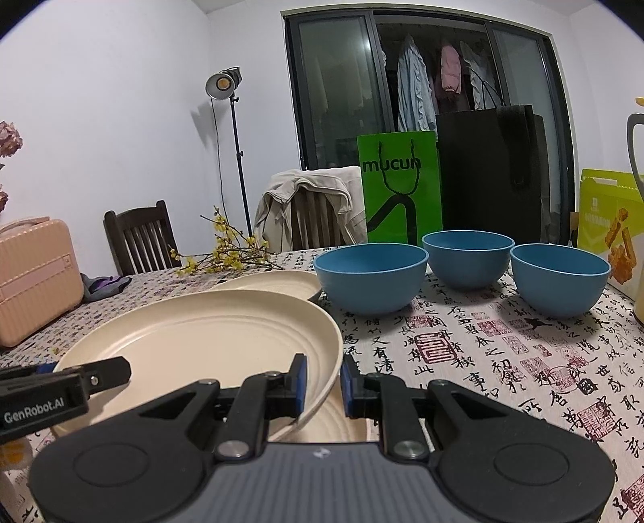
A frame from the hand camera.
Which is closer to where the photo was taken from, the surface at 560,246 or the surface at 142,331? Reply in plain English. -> the surface at 142,331
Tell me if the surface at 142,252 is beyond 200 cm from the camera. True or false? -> false
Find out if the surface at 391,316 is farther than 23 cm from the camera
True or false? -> true
